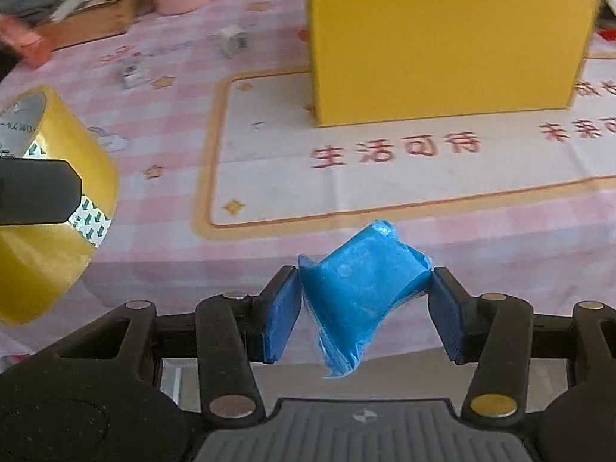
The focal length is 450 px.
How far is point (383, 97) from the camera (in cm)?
35.4
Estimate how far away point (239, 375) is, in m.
0.064
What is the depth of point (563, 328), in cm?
8.1
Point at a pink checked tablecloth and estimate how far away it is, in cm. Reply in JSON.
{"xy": [270, 108], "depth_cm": 38.8}
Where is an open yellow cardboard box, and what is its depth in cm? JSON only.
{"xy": [449, 43], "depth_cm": 32.6}
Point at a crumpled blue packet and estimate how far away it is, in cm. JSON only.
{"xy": [363, 293], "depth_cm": 12.3}
